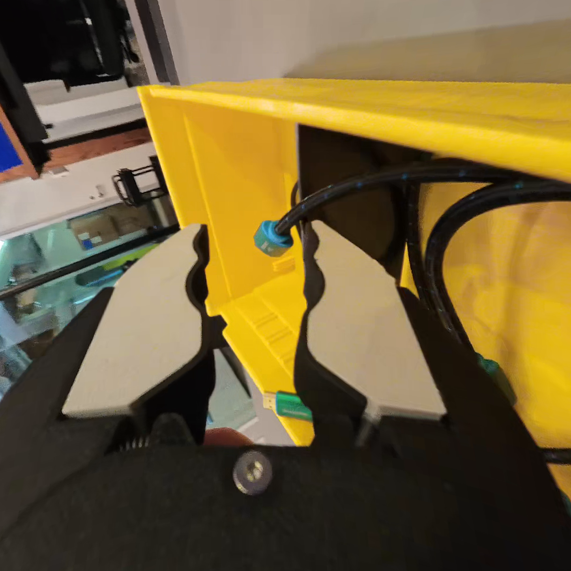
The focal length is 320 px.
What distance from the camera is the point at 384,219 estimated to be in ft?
0.586

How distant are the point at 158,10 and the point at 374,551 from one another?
1.752 feet

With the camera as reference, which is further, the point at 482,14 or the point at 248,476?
the point at 482,14

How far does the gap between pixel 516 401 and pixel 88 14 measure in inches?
93.10

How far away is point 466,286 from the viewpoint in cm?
18.0

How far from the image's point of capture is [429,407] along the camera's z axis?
67 millimetres

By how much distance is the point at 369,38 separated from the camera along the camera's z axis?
0.518 ft

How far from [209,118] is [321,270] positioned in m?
0.184

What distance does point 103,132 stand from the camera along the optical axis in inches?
63.36

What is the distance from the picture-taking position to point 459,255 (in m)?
0.174

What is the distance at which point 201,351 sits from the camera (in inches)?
2.87

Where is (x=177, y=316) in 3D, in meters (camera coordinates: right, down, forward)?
(-0.028, 0.007, 0.081)

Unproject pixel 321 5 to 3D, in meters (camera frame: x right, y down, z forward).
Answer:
(0.020, -0.163, 0.170)

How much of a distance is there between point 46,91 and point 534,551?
4.465m

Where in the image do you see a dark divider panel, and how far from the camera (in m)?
(348,192), 0.111 m

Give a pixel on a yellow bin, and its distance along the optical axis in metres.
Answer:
(246, 167), 0.259 metres

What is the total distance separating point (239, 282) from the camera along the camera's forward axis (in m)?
0.318

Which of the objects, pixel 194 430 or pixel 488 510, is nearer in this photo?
pixel 488 510

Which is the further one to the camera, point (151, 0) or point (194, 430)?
point (151, 0)
